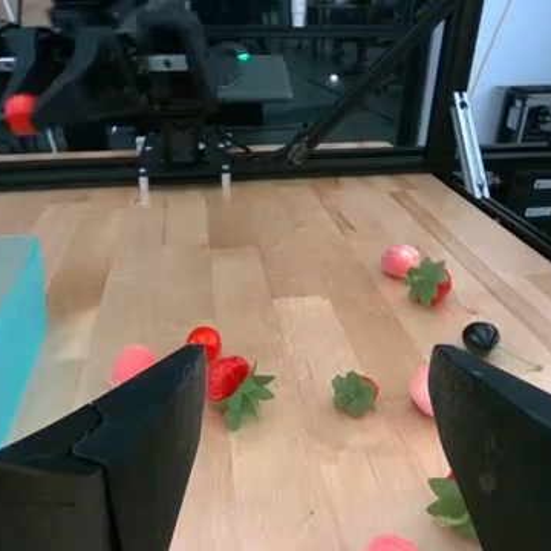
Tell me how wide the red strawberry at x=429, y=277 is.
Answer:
Approx. 35 millimetres.
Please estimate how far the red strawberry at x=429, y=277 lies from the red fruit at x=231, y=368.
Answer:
Approx. 189 millimetres.
